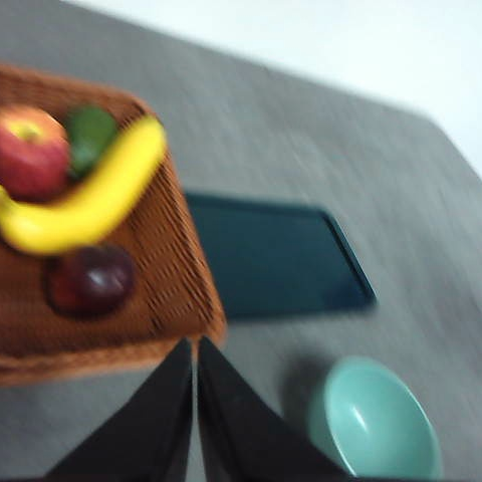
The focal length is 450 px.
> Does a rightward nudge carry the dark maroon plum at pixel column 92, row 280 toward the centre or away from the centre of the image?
toward the centre
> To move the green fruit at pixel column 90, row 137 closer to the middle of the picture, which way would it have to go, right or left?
right
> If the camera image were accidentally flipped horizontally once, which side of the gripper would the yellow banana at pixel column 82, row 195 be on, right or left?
right
